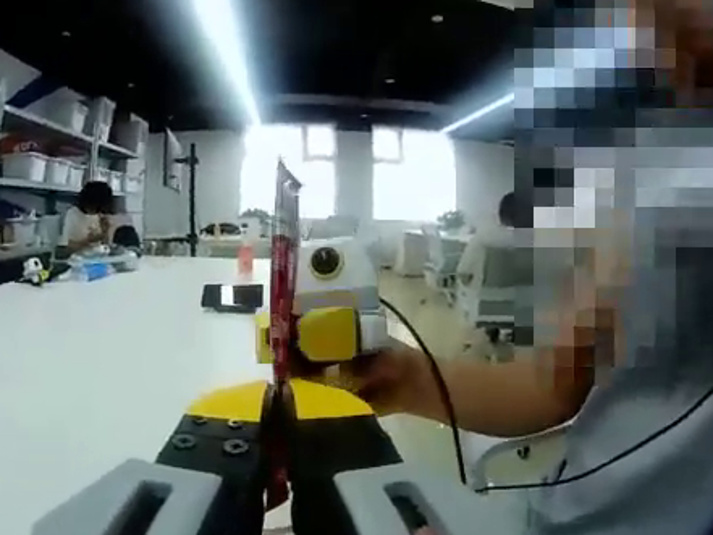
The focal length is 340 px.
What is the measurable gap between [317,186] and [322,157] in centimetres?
46.0

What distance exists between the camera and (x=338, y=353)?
169 mm

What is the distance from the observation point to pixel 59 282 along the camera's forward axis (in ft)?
2.912

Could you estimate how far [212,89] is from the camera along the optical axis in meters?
3.561

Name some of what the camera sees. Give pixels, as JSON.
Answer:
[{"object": "red pouch", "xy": [282, 270]}]

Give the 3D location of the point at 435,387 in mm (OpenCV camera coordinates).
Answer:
(73, 107, 287)

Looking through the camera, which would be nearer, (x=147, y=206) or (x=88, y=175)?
(x=88, y=175)

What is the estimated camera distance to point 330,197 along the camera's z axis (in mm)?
5068

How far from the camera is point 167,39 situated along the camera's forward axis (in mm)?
2210

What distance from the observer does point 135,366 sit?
473 millimetres

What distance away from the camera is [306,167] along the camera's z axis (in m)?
4.969

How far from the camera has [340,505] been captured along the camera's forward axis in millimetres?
55

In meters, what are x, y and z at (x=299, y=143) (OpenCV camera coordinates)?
(-0.831, -1.891, 4.902)

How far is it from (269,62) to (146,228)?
3.104m

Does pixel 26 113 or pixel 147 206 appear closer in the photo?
pixel 26 113

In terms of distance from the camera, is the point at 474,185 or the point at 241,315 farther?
the point at 474,185

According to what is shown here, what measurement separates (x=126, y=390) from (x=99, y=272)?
94.1 centimetres

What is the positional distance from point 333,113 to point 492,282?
4007mm
